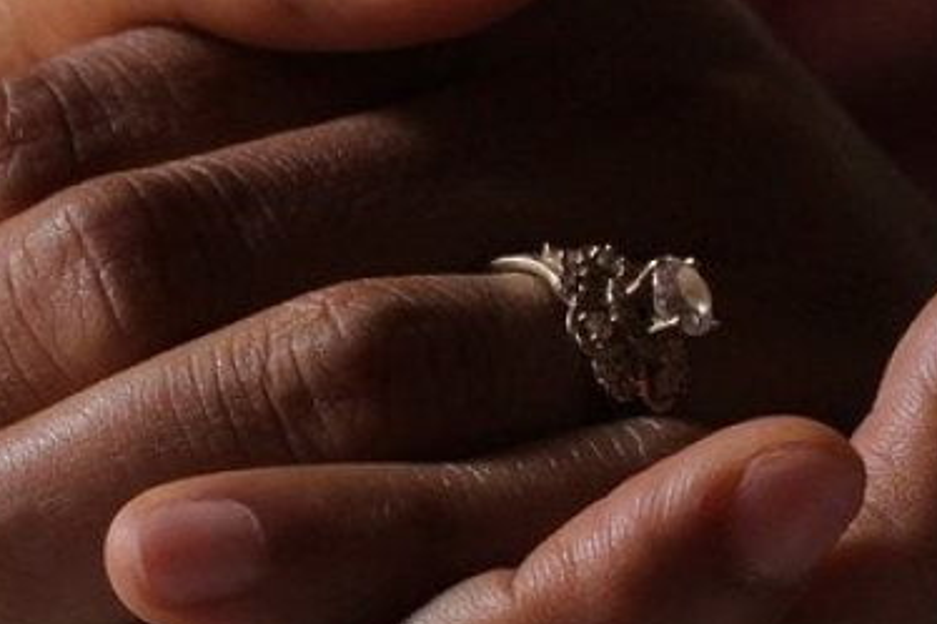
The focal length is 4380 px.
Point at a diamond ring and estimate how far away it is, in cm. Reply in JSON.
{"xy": [627, 317], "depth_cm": 36.0}
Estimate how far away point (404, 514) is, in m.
0.34
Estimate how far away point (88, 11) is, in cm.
37.7
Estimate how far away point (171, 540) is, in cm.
32.9
